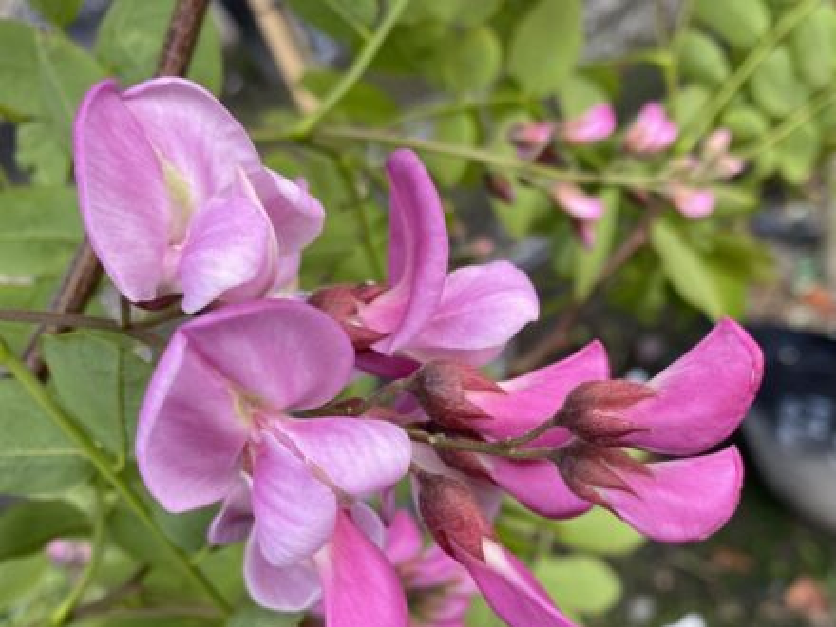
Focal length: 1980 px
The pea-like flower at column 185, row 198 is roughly 2.5 centimetres across.
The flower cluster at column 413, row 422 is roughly 6.7 centimetres across.
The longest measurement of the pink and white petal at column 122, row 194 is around 2.0 centimetres.
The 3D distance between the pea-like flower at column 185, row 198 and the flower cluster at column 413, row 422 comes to 3.0 centimetres.
